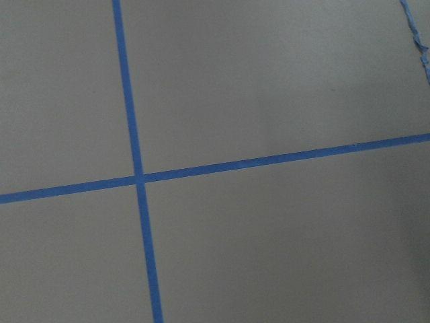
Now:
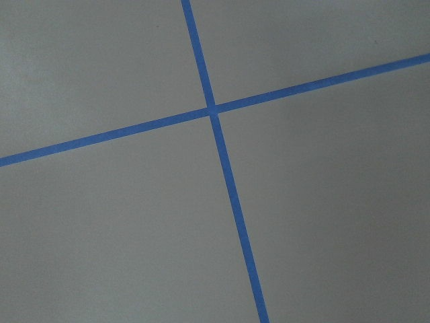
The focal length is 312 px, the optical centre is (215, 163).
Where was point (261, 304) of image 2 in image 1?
out of view
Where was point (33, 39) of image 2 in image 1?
out of view
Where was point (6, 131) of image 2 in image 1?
out of view
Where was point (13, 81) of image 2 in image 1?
out of view
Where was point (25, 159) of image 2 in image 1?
out of view
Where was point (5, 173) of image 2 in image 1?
out of view
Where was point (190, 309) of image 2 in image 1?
out of view
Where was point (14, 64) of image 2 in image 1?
out of view
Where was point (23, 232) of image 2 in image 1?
out of view
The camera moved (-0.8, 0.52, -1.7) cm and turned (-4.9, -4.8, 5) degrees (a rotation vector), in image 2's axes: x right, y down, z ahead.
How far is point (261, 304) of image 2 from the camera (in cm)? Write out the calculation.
Match in image 1: out of view, so can't triangulate
Estimated depth ≈ 35.2 cm
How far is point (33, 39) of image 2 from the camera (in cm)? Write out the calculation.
Match in image 1: out of view, so can't triangulate
Estimated depth ≈ 37.3 cm
